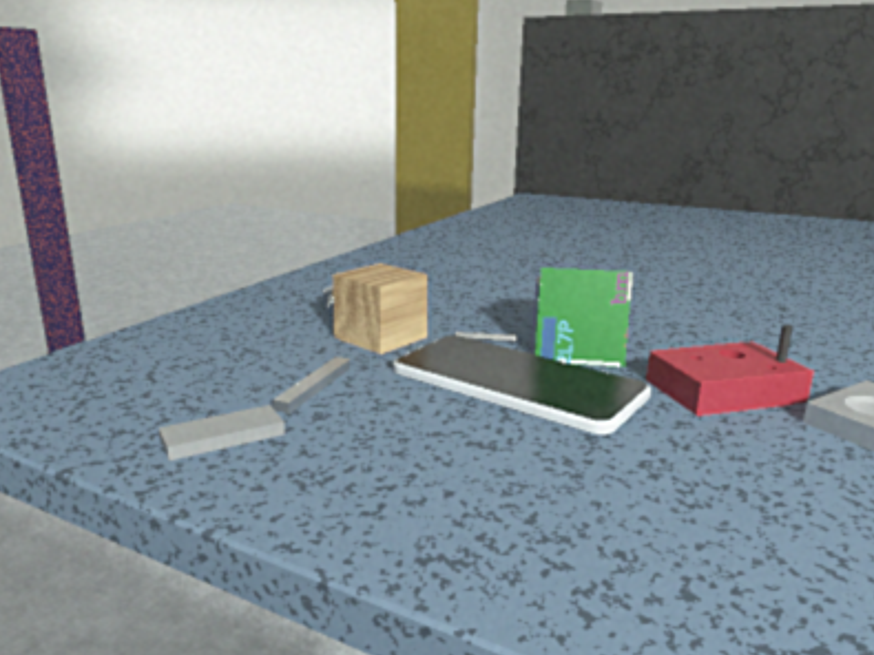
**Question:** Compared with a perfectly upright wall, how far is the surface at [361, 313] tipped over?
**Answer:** 0°

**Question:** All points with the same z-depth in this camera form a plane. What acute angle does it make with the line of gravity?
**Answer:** 19°

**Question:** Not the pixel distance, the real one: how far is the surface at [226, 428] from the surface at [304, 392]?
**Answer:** 6.2 cm

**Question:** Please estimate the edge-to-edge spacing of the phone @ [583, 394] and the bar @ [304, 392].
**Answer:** 3.0 cm

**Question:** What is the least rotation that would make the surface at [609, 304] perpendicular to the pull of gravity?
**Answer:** 77°

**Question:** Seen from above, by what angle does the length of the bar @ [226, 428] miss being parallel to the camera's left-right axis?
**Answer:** 31°

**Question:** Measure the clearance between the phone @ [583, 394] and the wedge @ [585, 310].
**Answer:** 0.6 cm

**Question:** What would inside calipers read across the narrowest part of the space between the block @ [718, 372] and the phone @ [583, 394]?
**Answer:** 1.2 cm

